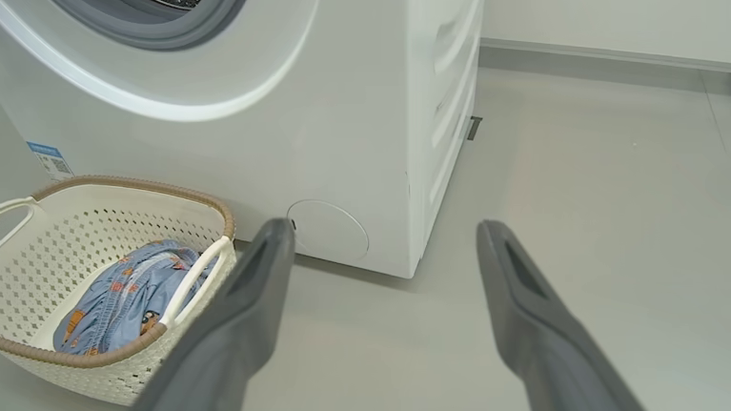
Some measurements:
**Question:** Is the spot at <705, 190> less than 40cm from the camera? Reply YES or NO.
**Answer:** NO

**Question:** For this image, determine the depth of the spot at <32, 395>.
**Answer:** About 52.0cm

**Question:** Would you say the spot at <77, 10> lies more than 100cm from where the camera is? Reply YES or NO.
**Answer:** NO

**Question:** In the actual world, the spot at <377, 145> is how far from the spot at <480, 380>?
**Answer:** About 28.0cm

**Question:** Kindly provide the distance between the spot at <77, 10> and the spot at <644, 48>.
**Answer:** About 93.1cm

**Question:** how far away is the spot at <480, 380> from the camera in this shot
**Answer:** About 50.3cm

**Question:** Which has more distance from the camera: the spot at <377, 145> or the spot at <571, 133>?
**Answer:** The spot at <571, 133>

